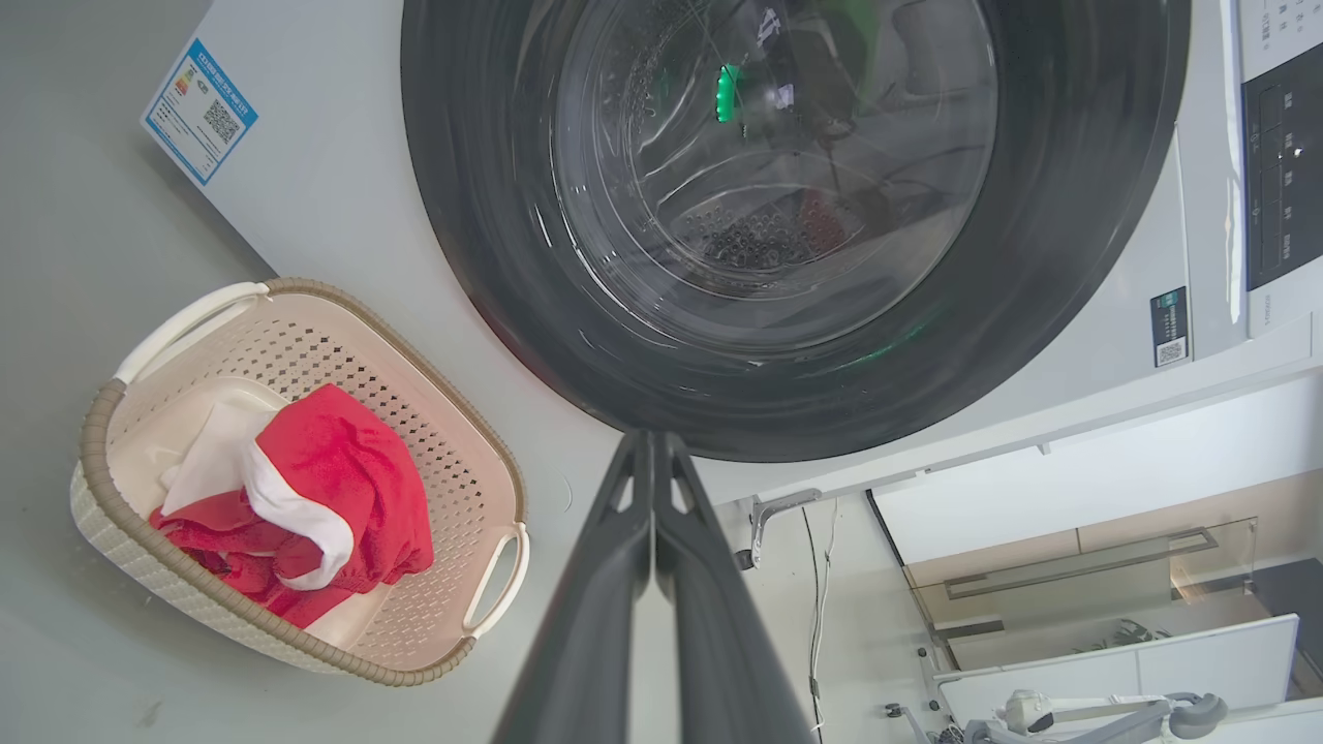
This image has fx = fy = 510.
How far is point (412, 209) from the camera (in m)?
0.396
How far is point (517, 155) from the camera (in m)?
0.343
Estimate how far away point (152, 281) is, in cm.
39.5
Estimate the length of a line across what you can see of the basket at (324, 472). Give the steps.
Physical size ≈ 22.1 cm
Endpoints: (205, 624), (418, 354)
Apparent size = √((418 - 205)² + (624 - 354)²) = 344 px
